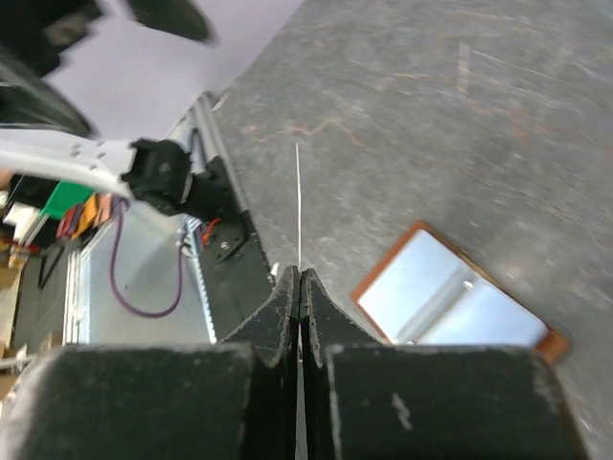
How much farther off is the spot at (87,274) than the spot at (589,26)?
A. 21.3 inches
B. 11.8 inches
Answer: A
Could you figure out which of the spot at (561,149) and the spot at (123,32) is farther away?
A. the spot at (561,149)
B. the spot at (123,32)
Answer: B
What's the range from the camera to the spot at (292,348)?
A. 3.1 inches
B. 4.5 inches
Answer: A
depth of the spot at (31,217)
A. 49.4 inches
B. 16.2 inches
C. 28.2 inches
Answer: A
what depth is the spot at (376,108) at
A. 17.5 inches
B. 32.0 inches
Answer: A
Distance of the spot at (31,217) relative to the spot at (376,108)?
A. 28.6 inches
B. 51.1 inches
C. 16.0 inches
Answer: B
